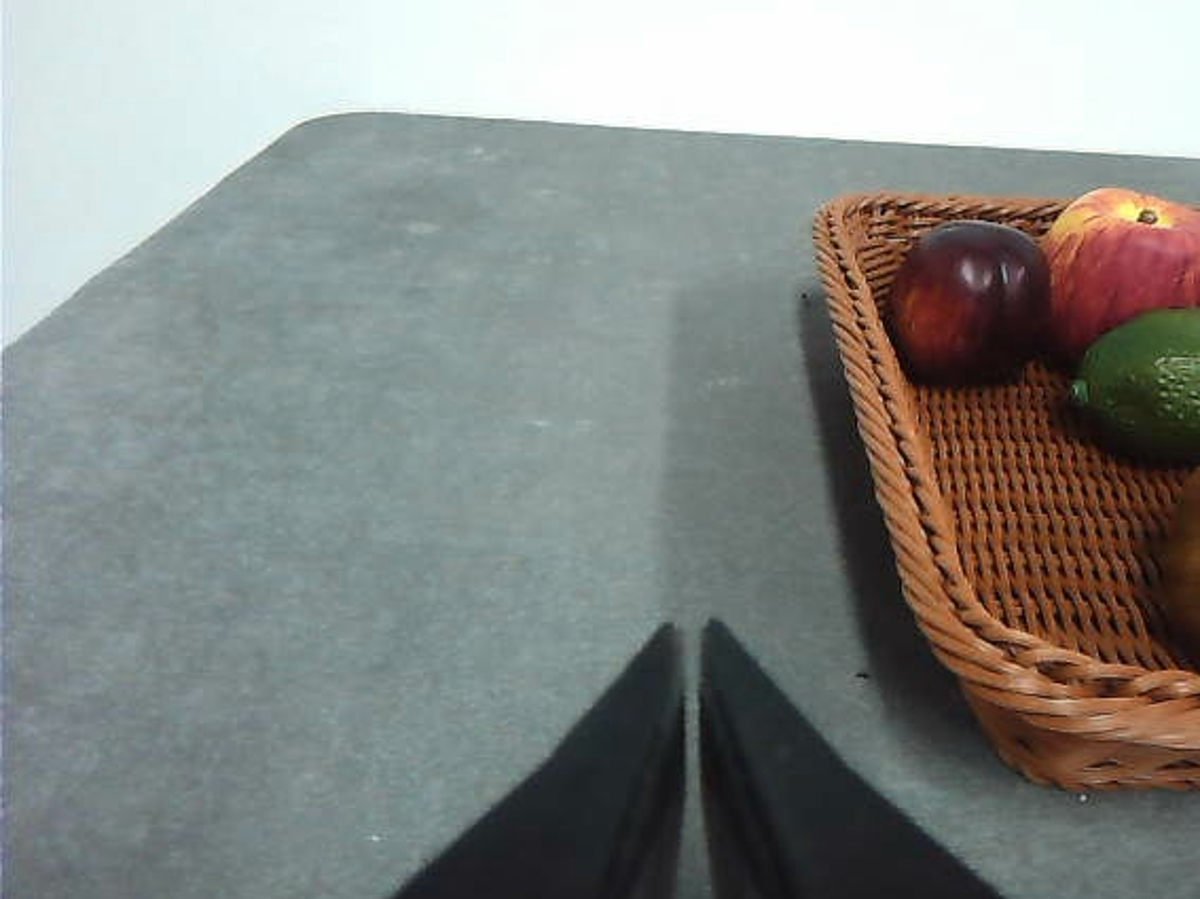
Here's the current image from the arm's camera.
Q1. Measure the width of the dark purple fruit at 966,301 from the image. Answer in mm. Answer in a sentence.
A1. To grasp the dark purple fruit at 966,301, the gripper must open about 61 mm.

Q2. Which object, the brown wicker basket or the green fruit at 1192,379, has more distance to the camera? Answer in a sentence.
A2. Of the brown wicker basket and the green fruit at 1192,379, the one sitting further away is the green fruit.

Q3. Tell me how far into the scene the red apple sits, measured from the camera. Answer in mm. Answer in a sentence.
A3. The red apple appears at a camera distance of 362 mm.

